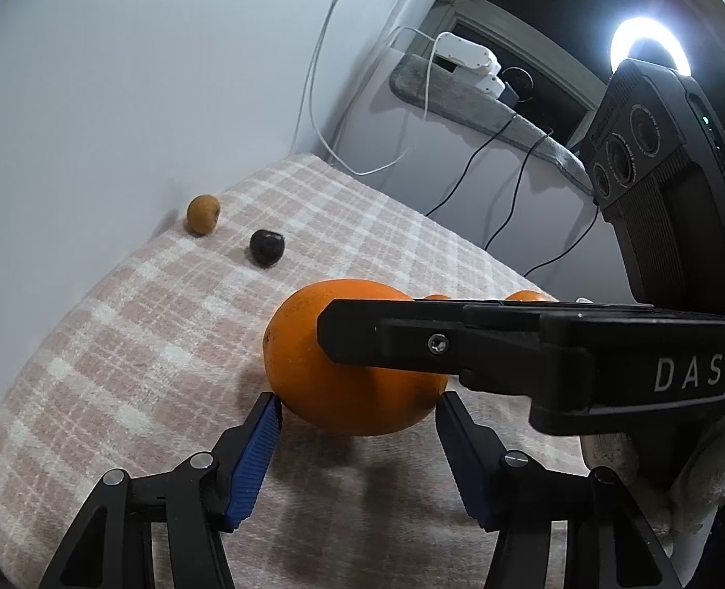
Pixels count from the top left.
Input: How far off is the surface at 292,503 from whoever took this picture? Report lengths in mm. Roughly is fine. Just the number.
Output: 106
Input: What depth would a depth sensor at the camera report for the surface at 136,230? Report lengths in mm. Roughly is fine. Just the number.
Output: 160
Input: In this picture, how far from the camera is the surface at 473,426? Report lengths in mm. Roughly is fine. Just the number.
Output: 89
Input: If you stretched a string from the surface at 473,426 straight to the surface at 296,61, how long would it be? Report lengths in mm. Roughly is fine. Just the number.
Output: 312
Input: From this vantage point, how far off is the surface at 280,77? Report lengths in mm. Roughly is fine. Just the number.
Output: 230
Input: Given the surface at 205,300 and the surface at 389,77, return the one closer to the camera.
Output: surface at 205,300
